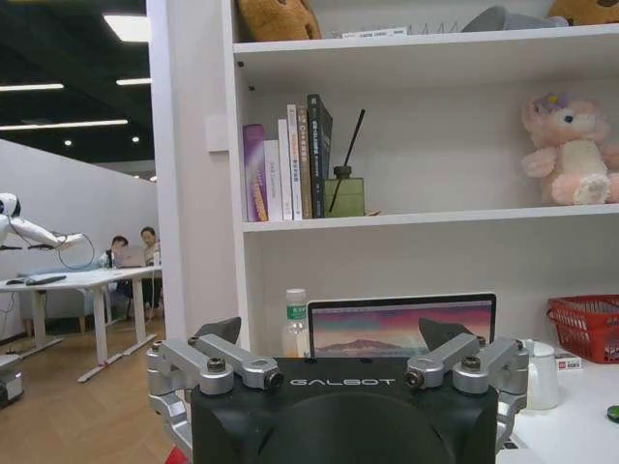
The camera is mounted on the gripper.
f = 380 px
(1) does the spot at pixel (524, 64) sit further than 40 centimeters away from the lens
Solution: Yes.
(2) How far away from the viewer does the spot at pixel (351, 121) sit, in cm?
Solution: Estimated at 96.4 centimeters.
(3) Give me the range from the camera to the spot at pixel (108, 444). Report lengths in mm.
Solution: It's 1968 millimeters away.
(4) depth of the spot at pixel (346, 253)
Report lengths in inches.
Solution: The depth is 38.4 inches.
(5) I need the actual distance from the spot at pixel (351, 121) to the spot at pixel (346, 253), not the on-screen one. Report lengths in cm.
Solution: I get 33.7 centimeters.
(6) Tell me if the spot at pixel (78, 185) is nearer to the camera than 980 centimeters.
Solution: Yes.
